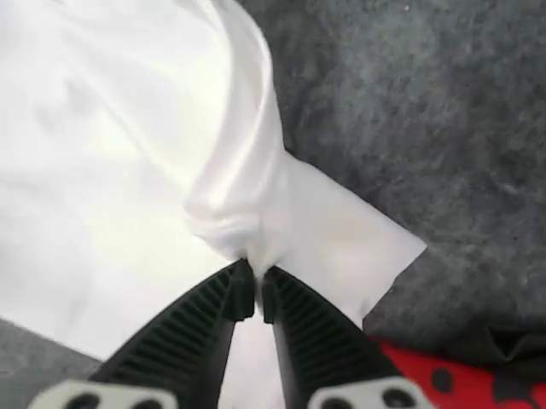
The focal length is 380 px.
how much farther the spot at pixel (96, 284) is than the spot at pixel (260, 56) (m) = 0.037
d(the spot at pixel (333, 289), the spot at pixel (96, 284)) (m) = 0.103
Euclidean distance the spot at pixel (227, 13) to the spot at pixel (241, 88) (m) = 0.024
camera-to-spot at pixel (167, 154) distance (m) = 0.143
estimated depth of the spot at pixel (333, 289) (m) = 0.163
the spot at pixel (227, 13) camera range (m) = 0.128
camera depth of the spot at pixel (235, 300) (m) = 0.114
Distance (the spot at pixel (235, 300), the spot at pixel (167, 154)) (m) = 0.063
